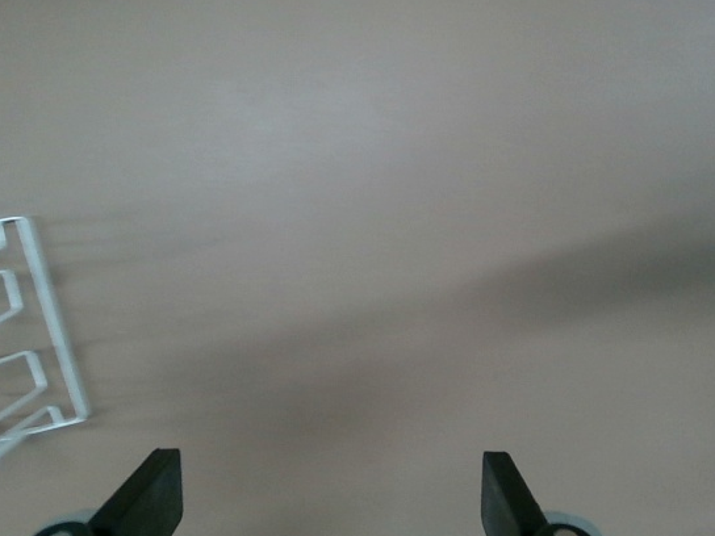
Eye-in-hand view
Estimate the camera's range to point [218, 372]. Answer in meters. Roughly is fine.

0.57 meters

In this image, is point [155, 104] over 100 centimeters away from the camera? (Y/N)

N

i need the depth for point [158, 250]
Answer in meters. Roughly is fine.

0.55 meters

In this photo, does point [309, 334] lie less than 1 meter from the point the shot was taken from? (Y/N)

Y

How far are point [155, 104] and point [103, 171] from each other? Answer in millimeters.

89 millimeters

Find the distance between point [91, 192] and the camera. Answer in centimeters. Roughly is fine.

53 centimeters

